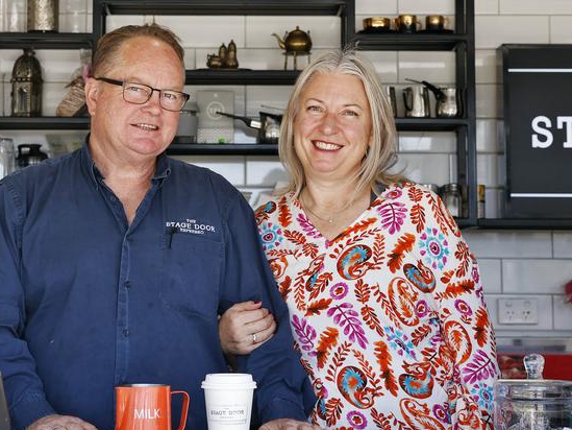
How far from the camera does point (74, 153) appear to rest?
2398 millimetres

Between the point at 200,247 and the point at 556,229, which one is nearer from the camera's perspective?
the point at 200,247

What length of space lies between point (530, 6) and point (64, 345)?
309cm

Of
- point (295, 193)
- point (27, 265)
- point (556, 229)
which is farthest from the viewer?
point (556, 229)

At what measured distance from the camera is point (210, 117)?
4.25 metres

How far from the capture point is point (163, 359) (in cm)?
220

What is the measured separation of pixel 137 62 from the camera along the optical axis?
2279mm

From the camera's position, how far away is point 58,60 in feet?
14.5

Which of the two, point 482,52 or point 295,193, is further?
point 482,52

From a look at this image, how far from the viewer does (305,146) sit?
251 centimetres

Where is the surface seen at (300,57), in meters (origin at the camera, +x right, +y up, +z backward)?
(0.06, 0.70, -4.38)

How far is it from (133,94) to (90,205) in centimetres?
27

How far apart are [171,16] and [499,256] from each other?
182 centimetres

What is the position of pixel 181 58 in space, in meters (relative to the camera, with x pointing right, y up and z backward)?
(-0.25, 0.38, -2.37)

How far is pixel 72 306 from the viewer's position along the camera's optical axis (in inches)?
85.1

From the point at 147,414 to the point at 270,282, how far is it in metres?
0.74

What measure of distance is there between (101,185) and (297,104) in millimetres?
582

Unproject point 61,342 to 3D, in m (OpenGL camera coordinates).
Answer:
(-0.49, -0.28, -2.15)

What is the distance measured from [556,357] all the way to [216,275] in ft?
7.74

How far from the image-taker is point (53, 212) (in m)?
2.24

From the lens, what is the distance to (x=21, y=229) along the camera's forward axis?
86.6 inches

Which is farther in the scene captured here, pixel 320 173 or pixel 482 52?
pixel 482 52

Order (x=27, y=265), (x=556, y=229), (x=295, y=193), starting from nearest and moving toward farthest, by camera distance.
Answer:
(x=27, y=265) → (x=295, y=193) → (x=556, y=229)
